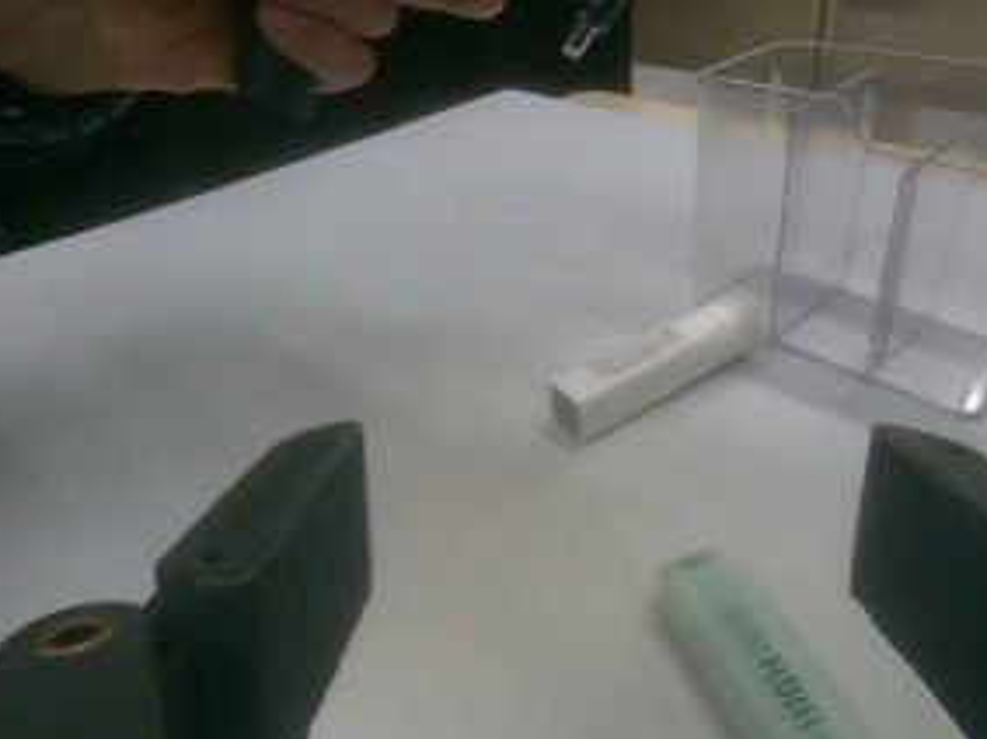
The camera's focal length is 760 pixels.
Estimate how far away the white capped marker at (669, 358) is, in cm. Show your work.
True size ≈ 2.5 cm
Opposite edges: (654, 330), (686, 388)
Size in the image = √((686 − 654)² + (388 − 330)²) = 66 px
Depth = focal length × true size ÷ size in the image = 760 × 2.5 ÷ 66 = 28.8 cm
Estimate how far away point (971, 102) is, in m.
0.268
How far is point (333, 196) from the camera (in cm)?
48.3
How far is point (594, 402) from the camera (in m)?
0.265
